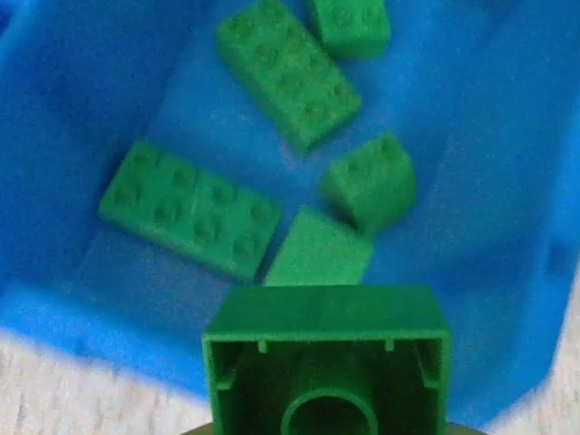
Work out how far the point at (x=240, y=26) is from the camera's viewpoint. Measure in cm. Around 23.2 cm.
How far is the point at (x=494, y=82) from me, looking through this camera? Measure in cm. Looks like 21.7 cm.
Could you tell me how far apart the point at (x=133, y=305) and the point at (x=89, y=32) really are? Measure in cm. 10.5 cm or so.
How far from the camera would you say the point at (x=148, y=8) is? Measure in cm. Estimated at 19.0 cm.
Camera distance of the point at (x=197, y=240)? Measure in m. That's 0.205 m.
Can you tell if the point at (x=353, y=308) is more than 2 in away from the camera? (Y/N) Y
